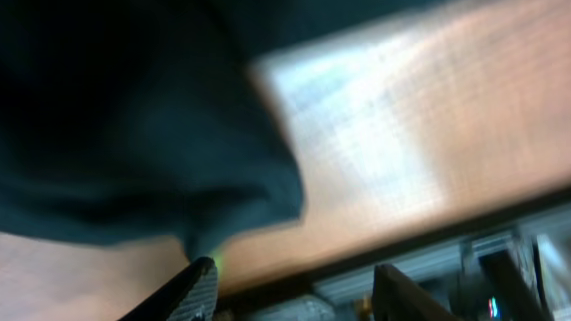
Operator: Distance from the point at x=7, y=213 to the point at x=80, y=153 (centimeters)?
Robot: Estimated: 6.5 centimeters.
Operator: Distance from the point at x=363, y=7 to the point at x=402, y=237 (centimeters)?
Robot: Estimated: 21.1 centimeters.
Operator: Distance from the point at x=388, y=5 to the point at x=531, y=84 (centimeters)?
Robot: Estimated: 9.5 centimeters.
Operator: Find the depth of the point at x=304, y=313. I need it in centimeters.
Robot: Looks like 31.7 centimeters.
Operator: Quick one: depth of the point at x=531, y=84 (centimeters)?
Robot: Around 15.2 centimeters.
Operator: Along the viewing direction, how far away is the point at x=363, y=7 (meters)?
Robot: Roughly 0.110 meters.
